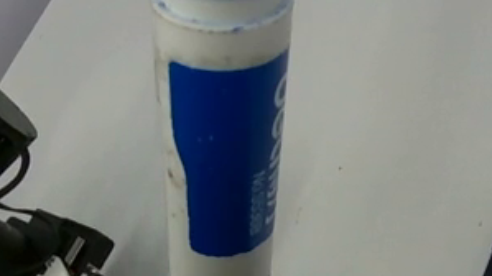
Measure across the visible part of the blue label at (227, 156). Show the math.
Actual size ≈ 1.1 cm
Edges: (181, 159), (278, 153)
Size in the image = sqrt((278 - 181)^2 + (159 - 153)^2) = 97 px
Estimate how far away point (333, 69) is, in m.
0.517
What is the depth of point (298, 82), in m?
0.532
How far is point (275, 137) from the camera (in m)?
0.073
